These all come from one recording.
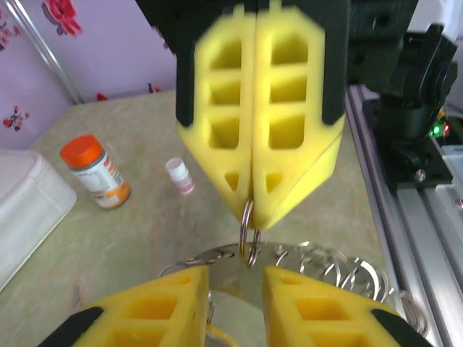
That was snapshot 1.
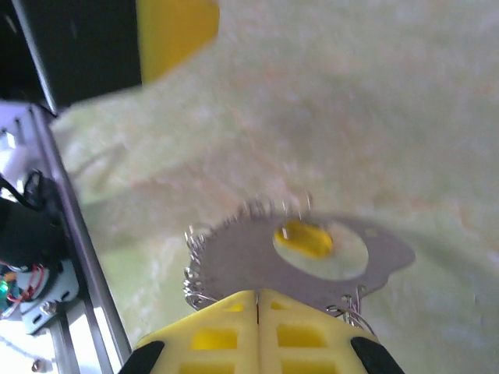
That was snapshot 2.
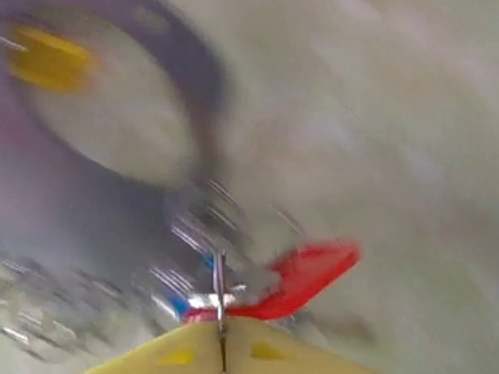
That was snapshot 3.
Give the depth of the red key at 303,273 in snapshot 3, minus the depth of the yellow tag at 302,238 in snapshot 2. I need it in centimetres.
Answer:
-4.1 centimetres
